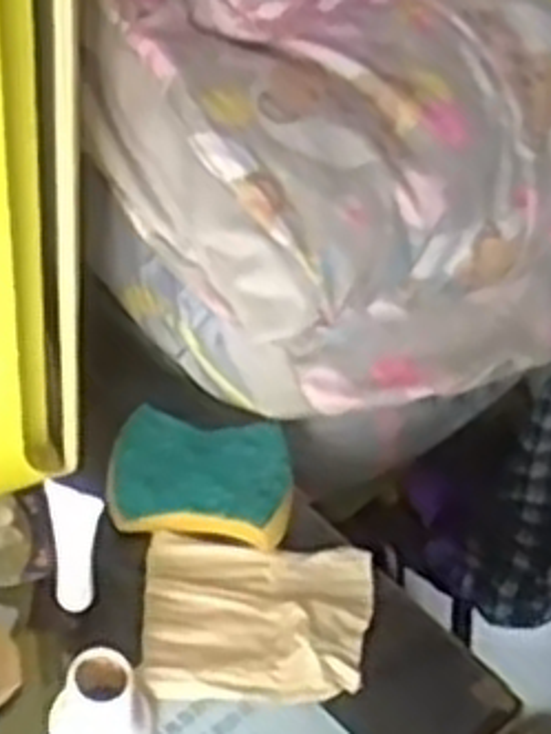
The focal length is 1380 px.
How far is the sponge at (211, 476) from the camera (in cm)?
79.1
